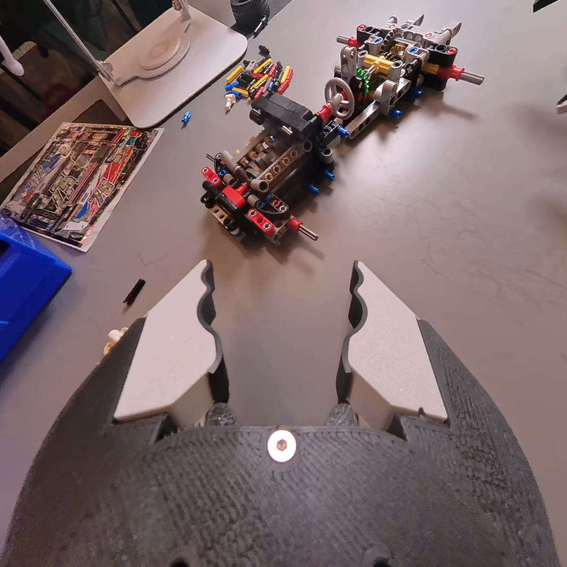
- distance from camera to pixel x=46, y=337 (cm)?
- Somewhere near 21.4 cm.
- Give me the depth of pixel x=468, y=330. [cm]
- Around 13.2 cm.
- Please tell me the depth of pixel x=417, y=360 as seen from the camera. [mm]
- It's 74 mm away.
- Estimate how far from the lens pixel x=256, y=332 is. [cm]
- 16.4 cm.
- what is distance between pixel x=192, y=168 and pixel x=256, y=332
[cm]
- roughly 18.0 cm
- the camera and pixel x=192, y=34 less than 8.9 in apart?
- nope
